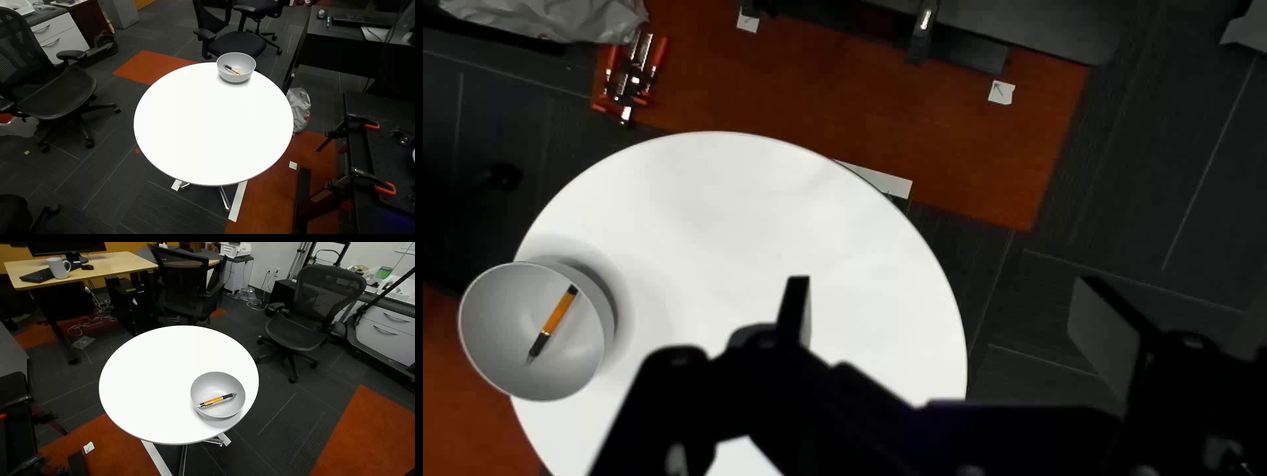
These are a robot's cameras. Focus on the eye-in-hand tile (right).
The distance between the lens and the table near [712, 212] is 581 mm.
The pen near [559, 313] sits 598 mm from the camera.
The distance between the camera and the bowl near [496, 325] comes out to 598 mm.
